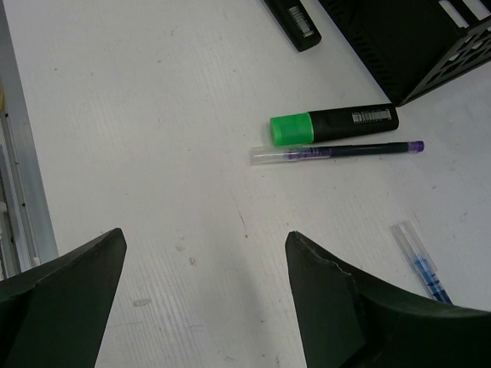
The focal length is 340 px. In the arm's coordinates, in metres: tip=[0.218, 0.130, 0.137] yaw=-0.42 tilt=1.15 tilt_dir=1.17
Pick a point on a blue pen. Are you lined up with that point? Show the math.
Blue pen: at (414, 250)
Spot straight below the gripper: (217, 262)
Gap right in the image ≈ 0.154 m
Gap up in the image ≈ 0.008 m
Image right, in the arm's axes = (cos(yaw), sin(yaw)) = (cos(-0.42), sin(-0.42)) = (0.913, -0.408)
Image up, in the arm's axes = (-sin(yaw), cos(yaw)) = (0.408, 0.913)
Move = gap right × image right + gap up × image up = 0.154 × (0.913, -0.408) + 0.008 × (0.408, 0.913) = (0.144, -0.056) m
New position = tip + move = (0.218, 0.130) + (0.144, -0.056) = (0.362, 0.074) m
Length of the move = √(0.144² + (-0.056)²) = 0.155 m
Lined up (within 0.02 m)? 0.155 ≥ 0.02, so no
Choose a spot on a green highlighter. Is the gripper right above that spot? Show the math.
Green highlighter: at (321, 125)
Spot straight below the gripper: (217, 262)
Gap right in the image ≈ 0.086 m
Gap up in the image ≈ 0.110 m
Image right, in the arm's axes = (cos(yaw), sin(yaw)) = (cos(-0.42), sin(-0.42)) = (0.913, -0.408)
Image up, in the arm's axes = (-sin(yaw), cos(yaw)) = (0.408, 0.913)
Move = gap right × image right + gap up × image up = 0.086 × (0.913, -0.408) + 0.110 × (0.408, 0.913) = (0.123, 0.065) m
New position = tip + move = (0.218, 0.130) + (0.123, 0.065) = (0.341, 0.195) m
Length of the move = √(0.123² + 0.065²) = 0.139 m
Lined up (within 0.02 m)? 0.139 ≥ 0.02, so no
